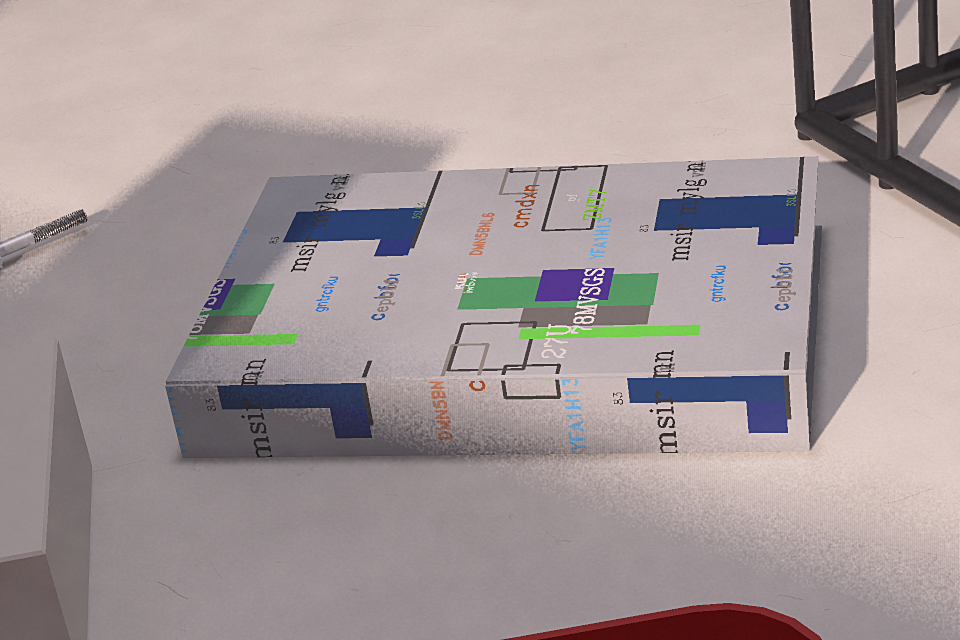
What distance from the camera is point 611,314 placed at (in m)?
0.59

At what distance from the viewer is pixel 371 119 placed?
0.78 m

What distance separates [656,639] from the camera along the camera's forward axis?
48.3 cm

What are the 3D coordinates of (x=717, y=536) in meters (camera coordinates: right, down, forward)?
(0.060, 0.055, 0.543)

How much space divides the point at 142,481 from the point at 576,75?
26.6 centimetres

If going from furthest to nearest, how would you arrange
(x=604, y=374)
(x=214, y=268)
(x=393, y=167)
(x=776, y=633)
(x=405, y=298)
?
(x=393, y=167) → (x=214, y=268) → (x=405, y=298) → (x=604, y=374) → (x=776, y=633)

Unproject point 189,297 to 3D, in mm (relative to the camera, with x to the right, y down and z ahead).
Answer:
(-92, -7, 683)

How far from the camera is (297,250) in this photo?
64.7cm

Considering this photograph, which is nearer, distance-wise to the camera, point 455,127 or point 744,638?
point 744,638

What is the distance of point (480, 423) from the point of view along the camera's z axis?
0.58 metres

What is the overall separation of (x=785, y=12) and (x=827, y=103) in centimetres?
10.3

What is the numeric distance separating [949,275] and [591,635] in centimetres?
21.0

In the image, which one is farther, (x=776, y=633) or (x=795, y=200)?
(x=795, y=200)

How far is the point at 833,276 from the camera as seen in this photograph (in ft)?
2.11

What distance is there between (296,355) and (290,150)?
18.4 centimetres

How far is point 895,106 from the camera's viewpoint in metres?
0.67

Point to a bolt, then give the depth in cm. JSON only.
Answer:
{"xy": [41, 233], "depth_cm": 71.9}

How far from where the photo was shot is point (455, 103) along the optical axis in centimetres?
78.0
